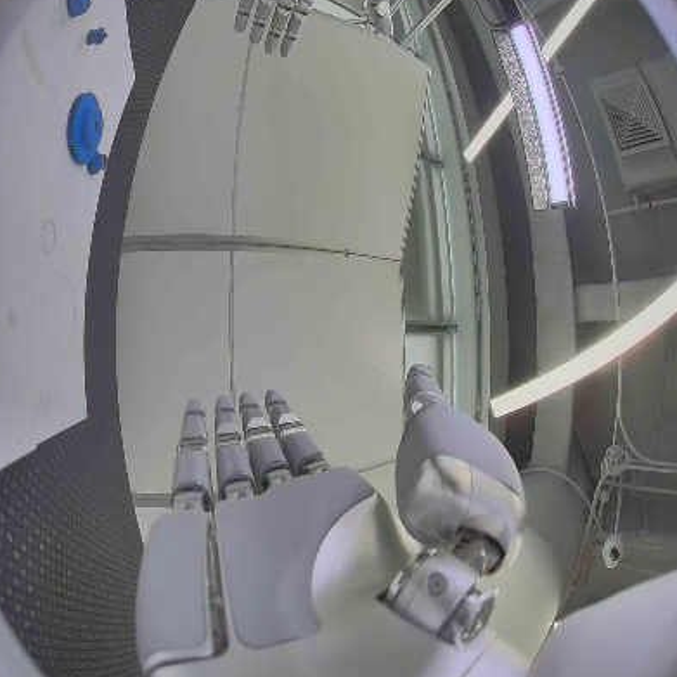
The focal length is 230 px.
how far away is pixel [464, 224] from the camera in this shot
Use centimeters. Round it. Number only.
173
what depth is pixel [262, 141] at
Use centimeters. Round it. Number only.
75
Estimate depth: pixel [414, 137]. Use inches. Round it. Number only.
39
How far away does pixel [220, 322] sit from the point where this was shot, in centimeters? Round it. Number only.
74
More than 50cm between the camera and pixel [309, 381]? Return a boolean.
true
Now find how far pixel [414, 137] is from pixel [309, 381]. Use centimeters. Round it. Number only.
108
